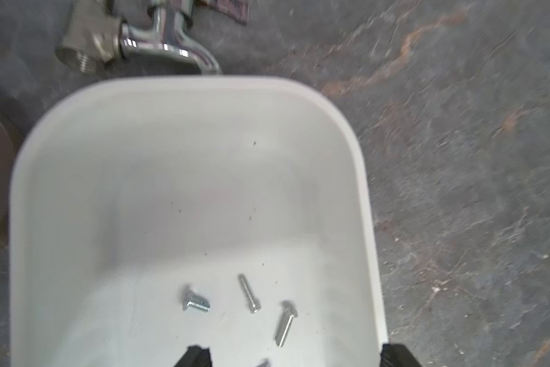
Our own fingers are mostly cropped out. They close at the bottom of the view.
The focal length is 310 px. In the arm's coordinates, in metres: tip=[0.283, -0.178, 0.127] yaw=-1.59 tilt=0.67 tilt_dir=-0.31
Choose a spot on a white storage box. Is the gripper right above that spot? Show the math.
White storage box: at (191, 84)
Spot straight below the gripper: (255, 303)
Gap right in the image ≈ -0.039 m
Gap up in the image ≈ 0.108 m
Image right, in the arm's axes = (cos(yaw), sin(yaw)) = (cos(-1.59), sin(-1.59)) = (-0.019, -1.000)
Image up, in the arm's axes = (-sin(yaw), cos(yaw)) = (1.000, -0.019)
Move = gap right * image right + gap up * image up = -0.039 * (-0.019, -1.000) + 0.108 * (1.000, -0.019) = (0.109, 0.037) m
Goal = tip + move = (0.283, -0.178) + (0.109, 0.037) = (0.392, -0.141) m
Length of the move = sqrt(0.109^2 + 0.037^2) = 0.115 m
Lined up (within 0.02 m)? 0.115 >= 0.02, so no
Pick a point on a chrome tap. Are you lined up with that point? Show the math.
Chrome tap: at (143, 35)
Spot straight below the gripper: (255, 303)
Gap right in the image ≈ -0.075 m
Gap up in the image ≈ 0.159 m
Image right, in the arm's axes = (cos(yaw), sin(yaw)) = (cos(-1.59), sin(-1.59)) = (-0.019, -1.000)
Image up, in the arm's axes = (-sin(yaw), cos(yaw)) = (1.000, -0.019)
Move = gap right * image right + gap up * image up = -0.075 * (-0.019, -1.000) + 0.159 * (1.000, -0.019) = (0.160, 0.072) m
Goal = tip + move = (0.283, -0.178) + (0.160, 0.072) = (0.443, -0.106) m
Length of the move = sqrt(0.160^2 + 0.072^2) = 0.175 m
Lined up (within 0.02 m)? 0.175 >= 0.02, so no
